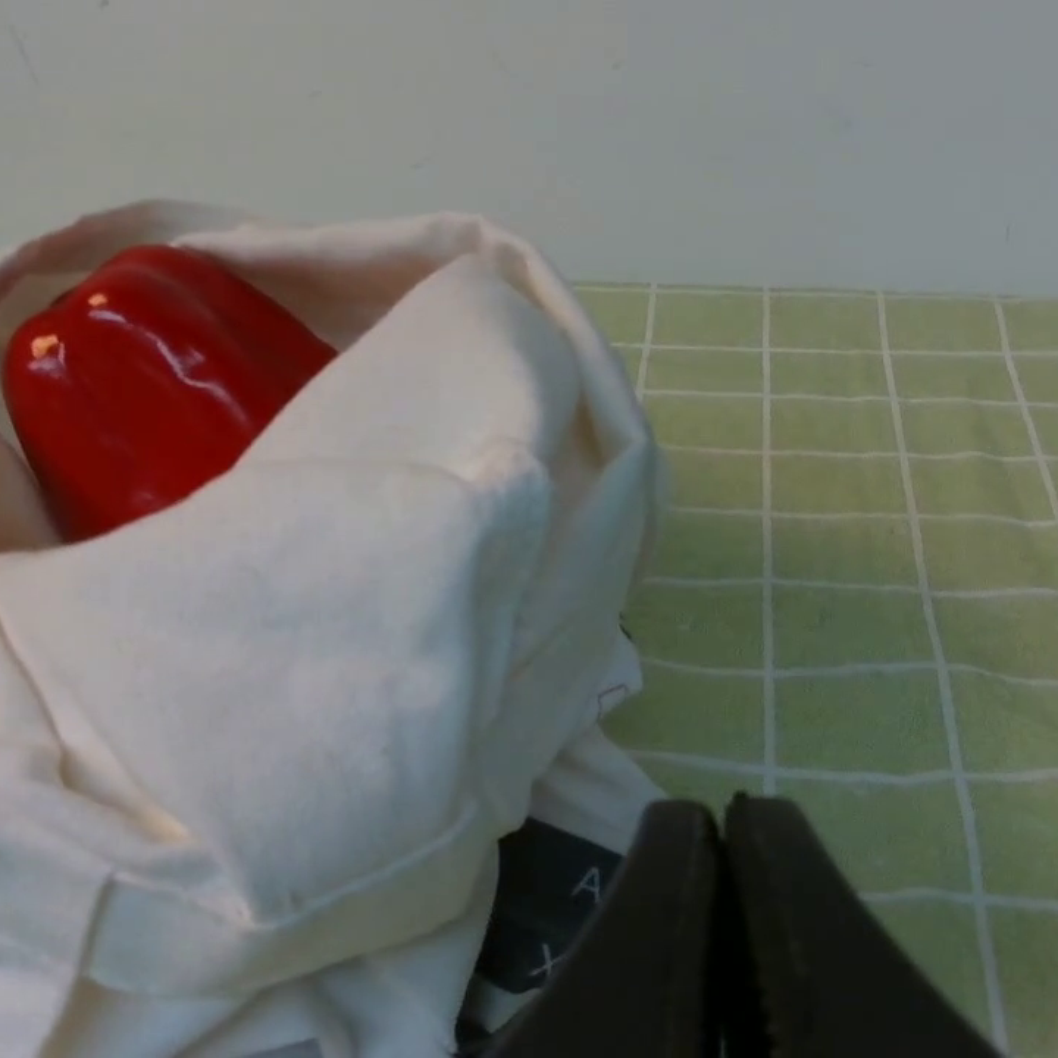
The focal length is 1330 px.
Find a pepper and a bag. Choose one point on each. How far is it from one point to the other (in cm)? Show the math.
Pepper: at (163, 357), depth ≈ 30.5 cm
Bag: at (157, 754), depth ≈ 20.1 cm
Offset in the image plane ≈ 8.5 cm
Depth offset = 30.5 - 20.1 = 10.4 cm
Distance = √(offset in the image plane² + depth offset²) = √(8.5² + 10.4²) = 13.4 cm
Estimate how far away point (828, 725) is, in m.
0.360
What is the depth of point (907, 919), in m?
0.306
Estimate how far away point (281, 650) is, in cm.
20.2
